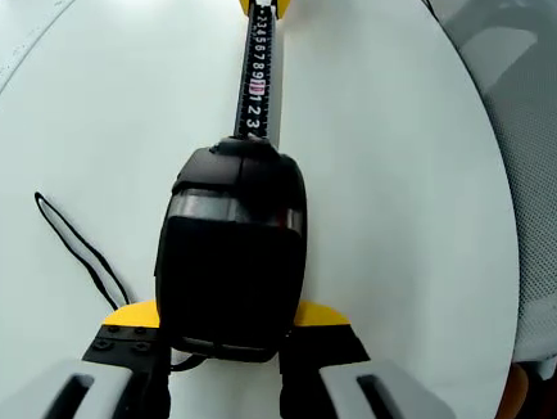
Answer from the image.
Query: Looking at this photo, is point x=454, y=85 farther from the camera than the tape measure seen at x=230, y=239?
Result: yes
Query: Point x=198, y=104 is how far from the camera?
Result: Seen from the camera, point x=198, y=104 lies at a depth of 7.3 inches.
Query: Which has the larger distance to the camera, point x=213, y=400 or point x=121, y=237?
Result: Comparing point x=121, y=237 and point x=213, y=400, the more distant object is point x=121, y=237.
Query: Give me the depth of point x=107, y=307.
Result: The distance from the camera to point x=107, y=307 comes out to 5.2 inches.
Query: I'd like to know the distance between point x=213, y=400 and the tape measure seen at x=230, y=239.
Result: The straight-line distance between point x=213, y=400 and the tape measure seen at x=230, y=239 is 4.6 inches.
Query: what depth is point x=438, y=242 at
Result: Measured from the camera, point x=438, y=242 is 6.7 inches away.
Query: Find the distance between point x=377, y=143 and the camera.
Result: The range from the camera to point x=377, y=143 is 7.5 inches.
